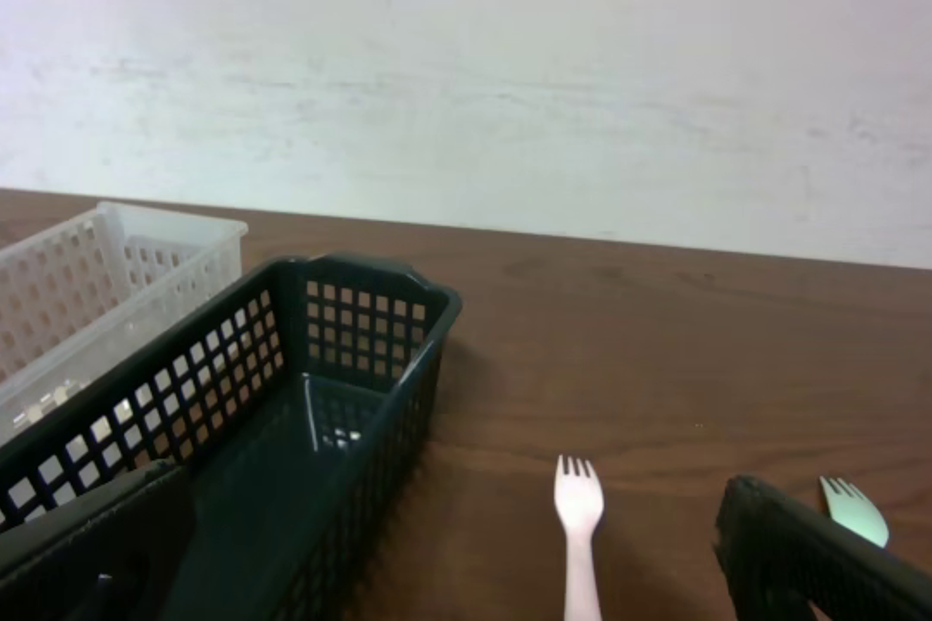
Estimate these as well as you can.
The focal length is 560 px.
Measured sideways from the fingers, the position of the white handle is 6.2 cm to the right.
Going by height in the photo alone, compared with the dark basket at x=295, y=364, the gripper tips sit lower.
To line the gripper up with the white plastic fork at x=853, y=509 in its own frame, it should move 21.2 cm to the right and 14.8 cm down.
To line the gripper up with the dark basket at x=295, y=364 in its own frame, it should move 10.4 cm to the left and 11.8 cm down.
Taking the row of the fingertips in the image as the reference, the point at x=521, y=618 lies below it.
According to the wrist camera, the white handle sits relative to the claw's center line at 15.6 cm down.
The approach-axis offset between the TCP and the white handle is 11.3 cm.
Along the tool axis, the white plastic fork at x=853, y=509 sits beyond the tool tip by 15.3 cm.
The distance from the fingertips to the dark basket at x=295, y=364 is 29.5 cm.
